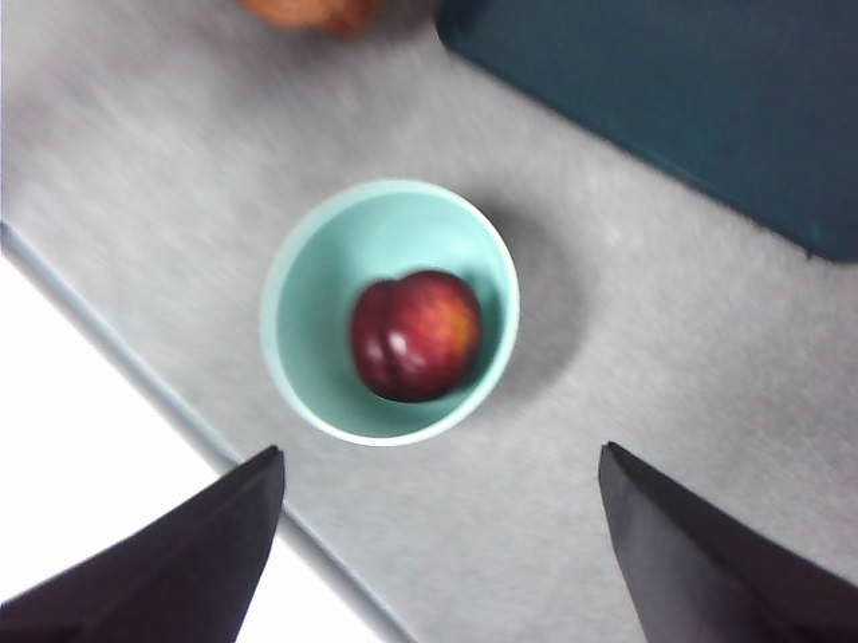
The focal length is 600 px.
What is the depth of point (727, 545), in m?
0.082
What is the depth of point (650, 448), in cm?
27.7
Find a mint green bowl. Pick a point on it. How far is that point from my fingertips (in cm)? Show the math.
Where the fingertips would meet: at (444, 464), depth ≈ 12.3 cm
Mint green bowl: at (382, 228), depth ≈ 31.5 cm
Ahead = object depth - fingertip depth = 31.5 - 12.3 = 19.2 cm
Right of the fingertips ≈ -3.1 cm
Down from the fingertips ≈ -7.7 cm
Total distance = √(ahead² + right² + down²) = √(19.2² + (-3.1)² + (-7.7)²) = 20.9 cm
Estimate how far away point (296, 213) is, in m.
0.358
